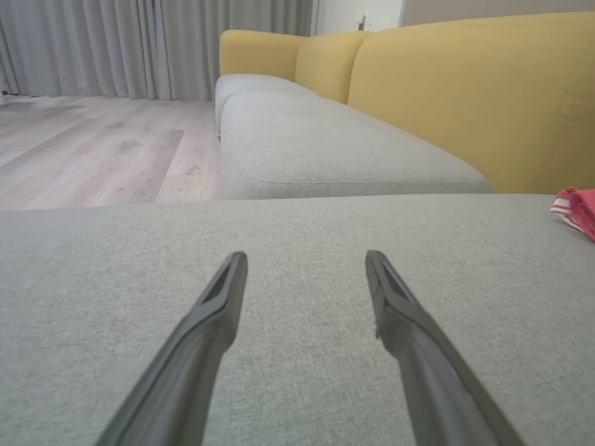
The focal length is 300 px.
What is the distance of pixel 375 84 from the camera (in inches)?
48.94

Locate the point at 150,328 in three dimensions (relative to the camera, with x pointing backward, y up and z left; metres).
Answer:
(-0.167, -0.059, 0.082)

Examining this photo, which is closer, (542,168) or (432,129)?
(542,168)

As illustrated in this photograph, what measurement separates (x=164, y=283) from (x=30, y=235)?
0.15 metres

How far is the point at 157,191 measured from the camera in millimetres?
1215

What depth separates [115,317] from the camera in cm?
17.2

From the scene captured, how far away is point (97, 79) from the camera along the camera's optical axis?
3.00m

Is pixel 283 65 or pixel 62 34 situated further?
pixel 62 34

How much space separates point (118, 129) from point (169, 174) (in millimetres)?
965

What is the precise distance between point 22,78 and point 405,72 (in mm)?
3581

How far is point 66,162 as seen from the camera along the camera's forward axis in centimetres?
142.3

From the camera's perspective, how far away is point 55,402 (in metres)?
0.13

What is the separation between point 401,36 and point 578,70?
708mm

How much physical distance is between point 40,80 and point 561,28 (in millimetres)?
3903

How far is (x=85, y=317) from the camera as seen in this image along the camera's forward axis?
0.17 meters

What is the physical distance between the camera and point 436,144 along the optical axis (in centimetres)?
86.6

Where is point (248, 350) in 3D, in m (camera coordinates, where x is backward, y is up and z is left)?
(-0.158, -0.068, 0.026)

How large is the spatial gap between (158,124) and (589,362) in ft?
8.12

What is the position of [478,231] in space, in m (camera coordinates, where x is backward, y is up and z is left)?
(-0.298, -0.009, -0.182)

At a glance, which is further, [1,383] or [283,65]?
[283,65]

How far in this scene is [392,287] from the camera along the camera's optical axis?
0.08 meters

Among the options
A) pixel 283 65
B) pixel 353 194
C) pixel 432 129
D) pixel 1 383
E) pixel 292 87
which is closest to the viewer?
pixel 1 383

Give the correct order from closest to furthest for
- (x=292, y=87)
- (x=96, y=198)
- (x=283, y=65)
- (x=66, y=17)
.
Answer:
(x=96, y=198) → (x=292, y=87) → (x=283, y=65) → (x=66, y=17)
